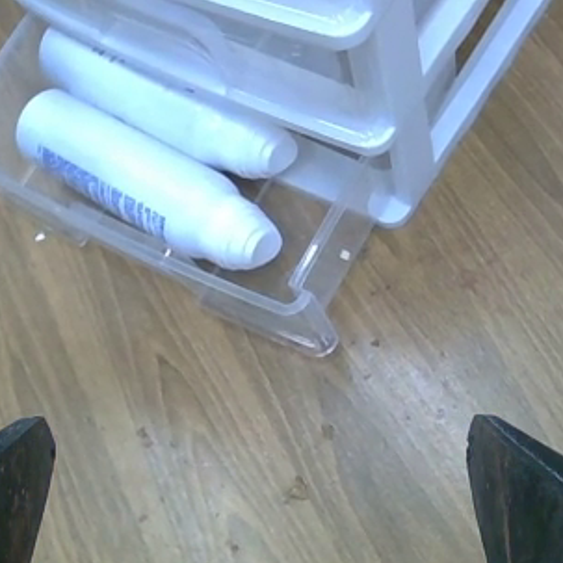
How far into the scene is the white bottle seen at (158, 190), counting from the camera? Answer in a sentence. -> I'd estimate 13.7 inches.
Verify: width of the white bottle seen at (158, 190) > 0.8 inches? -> yes
